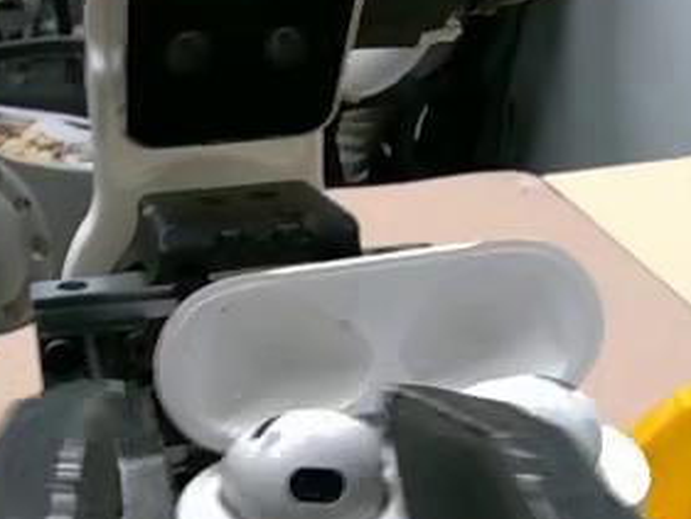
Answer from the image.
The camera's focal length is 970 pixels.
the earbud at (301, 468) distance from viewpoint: 0.11 m
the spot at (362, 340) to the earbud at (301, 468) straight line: 0.02 m
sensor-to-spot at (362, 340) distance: 0.12 m
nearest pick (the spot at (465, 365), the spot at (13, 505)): the spot at (13, 505)
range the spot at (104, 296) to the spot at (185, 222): 0.02 m
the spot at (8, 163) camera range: 0.25 m
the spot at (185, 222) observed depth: 0.17 m
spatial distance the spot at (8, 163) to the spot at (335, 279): 0.16 m
